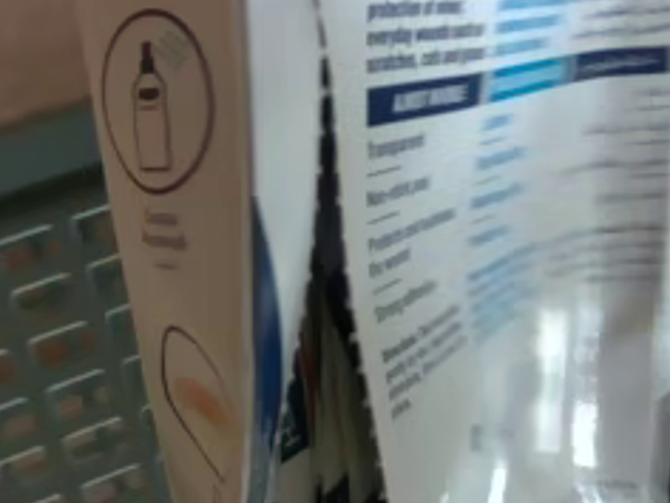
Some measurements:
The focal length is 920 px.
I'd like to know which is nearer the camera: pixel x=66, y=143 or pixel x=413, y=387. pixel x=413, y=387
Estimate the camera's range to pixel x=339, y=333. around 9 centimetres
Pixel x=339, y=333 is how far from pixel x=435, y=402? around 2 centimetres
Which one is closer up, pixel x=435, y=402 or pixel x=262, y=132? pixel x=262, y=132
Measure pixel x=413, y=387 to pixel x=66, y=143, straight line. around 34 centimetres
